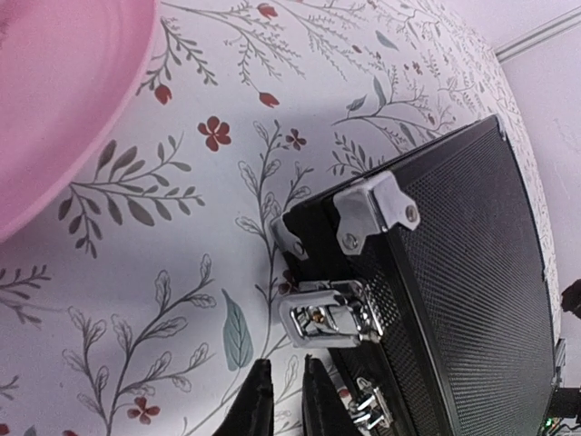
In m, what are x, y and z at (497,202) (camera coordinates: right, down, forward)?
(0.126, -0.007, 0.157)

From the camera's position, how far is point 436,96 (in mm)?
275

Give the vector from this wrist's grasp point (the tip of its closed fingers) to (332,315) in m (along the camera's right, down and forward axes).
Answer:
(0.016, -0.014, 0.017)

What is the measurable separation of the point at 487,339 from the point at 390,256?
8.6 cm

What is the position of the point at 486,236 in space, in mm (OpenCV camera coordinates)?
(102, 12, 137)

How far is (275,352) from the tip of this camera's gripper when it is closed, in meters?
0.039

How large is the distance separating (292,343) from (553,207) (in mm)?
731

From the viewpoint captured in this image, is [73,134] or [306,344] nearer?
[73,134]

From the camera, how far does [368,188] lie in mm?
91

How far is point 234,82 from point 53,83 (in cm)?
9.0

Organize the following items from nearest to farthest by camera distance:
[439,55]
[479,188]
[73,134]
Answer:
[73,134] → [479,188] → [439,55]

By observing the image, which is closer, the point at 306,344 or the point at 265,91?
the point at 306,344

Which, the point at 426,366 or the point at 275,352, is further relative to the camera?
the point at 275,352

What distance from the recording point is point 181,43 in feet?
0.449

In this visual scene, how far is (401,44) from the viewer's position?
0.265 m

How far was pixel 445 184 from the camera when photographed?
0.394 ft

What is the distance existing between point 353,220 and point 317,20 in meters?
0.178

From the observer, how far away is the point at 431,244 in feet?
0.346

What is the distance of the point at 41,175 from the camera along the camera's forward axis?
0.084 metres

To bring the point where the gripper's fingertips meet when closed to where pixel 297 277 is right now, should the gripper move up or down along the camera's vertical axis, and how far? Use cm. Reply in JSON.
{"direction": "up", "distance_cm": 2.3}

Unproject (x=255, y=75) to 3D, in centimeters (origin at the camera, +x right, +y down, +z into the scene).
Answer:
(-1.8, -7.5, 15.7)

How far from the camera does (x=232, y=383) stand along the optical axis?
0.117 m

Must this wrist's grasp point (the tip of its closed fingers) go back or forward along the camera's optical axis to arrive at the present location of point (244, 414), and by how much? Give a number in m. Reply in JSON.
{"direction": "back", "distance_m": 0.032}

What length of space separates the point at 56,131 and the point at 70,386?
97 millimetres

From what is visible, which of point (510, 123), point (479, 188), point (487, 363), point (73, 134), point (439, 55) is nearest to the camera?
point (73, 134)

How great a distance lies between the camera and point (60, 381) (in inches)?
3.19

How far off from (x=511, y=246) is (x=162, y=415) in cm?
20.9
